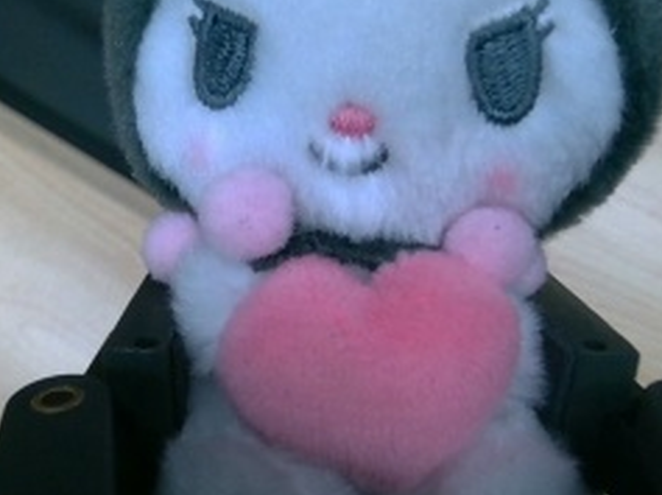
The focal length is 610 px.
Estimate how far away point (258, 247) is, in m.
0.076
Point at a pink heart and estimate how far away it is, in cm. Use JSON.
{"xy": [370, 364], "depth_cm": 7.0}
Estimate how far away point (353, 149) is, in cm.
7.4
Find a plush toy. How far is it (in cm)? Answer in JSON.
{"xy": [389, 96], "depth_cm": 7.2}
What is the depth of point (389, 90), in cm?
7.2
